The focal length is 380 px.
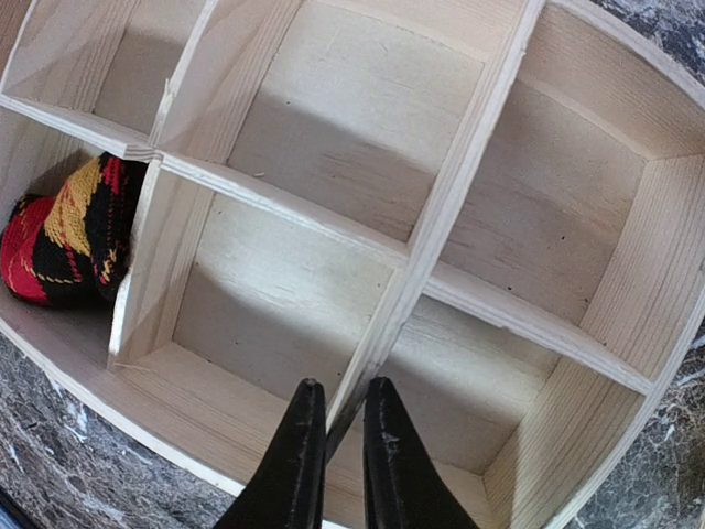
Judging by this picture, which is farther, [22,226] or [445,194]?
[22,226]

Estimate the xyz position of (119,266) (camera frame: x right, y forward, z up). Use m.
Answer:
(-0.063, 0.095, 0.000)

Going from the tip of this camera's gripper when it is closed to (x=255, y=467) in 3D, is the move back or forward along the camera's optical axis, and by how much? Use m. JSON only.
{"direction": "forward", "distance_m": 0.021}

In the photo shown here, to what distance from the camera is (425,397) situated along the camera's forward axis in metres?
0.133

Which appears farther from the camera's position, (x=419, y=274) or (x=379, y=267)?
(x=379, y=267)

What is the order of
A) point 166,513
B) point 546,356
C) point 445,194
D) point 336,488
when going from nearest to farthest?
1. point 445,194
2. point 336,488
3. point 546,356
4. point 166,513

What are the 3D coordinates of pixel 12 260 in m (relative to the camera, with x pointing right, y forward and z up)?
(-0.122, 0.103, 0.002)

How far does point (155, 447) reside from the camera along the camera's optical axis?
9.5 cm

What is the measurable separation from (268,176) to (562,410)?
0.431 ft

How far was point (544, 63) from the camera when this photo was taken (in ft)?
0.313

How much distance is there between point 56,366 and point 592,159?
0.196 meters

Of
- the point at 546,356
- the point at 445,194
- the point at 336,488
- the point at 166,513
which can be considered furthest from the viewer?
the point at 166,513

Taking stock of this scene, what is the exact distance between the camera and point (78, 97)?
12.2 centimetres

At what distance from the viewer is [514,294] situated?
12.1cm

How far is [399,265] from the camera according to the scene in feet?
0.265

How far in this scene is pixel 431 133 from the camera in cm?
11.9

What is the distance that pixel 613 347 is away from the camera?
3.82 inches

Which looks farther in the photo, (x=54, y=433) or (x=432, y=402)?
(x=54, y=433)

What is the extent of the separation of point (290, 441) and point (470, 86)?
119mm

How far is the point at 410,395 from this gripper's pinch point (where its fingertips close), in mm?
61

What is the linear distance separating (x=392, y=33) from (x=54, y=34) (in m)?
0.128

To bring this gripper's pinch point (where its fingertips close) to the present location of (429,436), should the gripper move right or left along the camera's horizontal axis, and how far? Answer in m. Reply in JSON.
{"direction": "right", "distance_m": 0.033}

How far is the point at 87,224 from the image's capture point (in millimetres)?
91

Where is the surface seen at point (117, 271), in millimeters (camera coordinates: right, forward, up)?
(-64, 94, -2)

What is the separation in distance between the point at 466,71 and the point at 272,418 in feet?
0.461

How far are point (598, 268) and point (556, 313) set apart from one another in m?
0.023

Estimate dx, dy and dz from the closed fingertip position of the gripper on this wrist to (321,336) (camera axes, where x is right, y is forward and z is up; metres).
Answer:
(-0.009, 0.054, 0.004)
